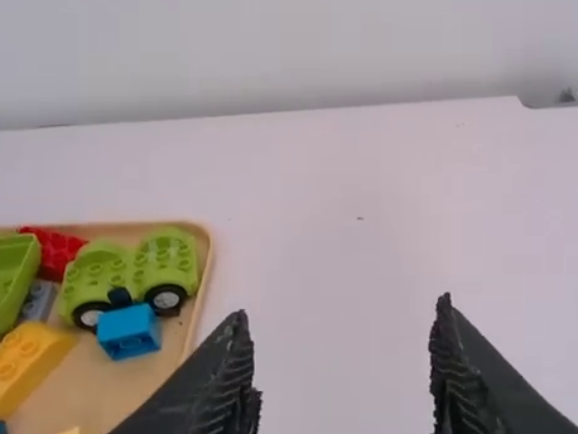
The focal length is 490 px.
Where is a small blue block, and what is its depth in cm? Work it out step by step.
Location: (130, 332)
Edge pixels: (121, 308), (136, 356)
Size in the image = √((136 - 121)² + (356 - 308)²) = 50 px
Physical size ≈ 3.4 cm
Distance = focal length · physical size / size in the image = 490 · 3.4 / 50 = 33.3 cm
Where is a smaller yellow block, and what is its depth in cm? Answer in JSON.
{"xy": [14, 367], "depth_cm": 29.9}
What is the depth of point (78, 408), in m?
0.297
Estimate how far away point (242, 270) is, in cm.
37.8
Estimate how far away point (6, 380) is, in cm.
29.3
